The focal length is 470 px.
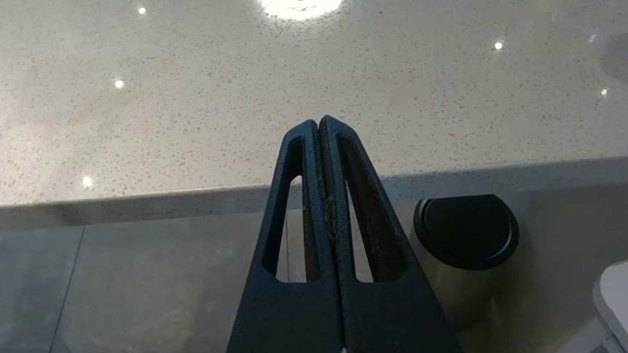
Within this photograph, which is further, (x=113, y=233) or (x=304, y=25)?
(x=113, y=233)

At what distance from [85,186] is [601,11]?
0.54 metres

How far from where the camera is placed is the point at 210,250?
125.0 centimetres

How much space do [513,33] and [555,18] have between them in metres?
0.05

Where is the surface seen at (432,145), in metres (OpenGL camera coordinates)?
(0.099, 0.026, -0.400)

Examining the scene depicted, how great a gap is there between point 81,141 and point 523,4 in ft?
1.57

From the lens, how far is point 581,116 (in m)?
0.41

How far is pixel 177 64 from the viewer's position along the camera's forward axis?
1.570ft

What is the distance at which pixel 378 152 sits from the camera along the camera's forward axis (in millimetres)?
397

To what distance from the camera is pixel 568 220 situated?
81.8 cm

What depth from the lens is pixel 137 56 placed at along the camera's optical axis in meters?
0.49

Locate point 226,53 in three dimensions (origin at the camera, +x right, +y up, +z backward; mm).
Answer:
(-93, 130, -485)

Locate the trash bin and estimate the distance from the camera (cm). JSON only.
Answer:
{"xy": [462, 244], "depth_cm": 92.0}

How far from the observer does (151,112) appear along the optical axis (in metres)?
0.43

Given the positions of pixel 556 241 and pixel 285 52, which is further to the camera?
pixel 556 241

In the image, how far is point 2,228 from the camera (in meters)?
0.39

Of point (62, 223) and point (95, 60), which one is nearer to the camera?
point (62, 223)

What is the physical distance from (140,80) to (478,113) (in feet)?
1.07
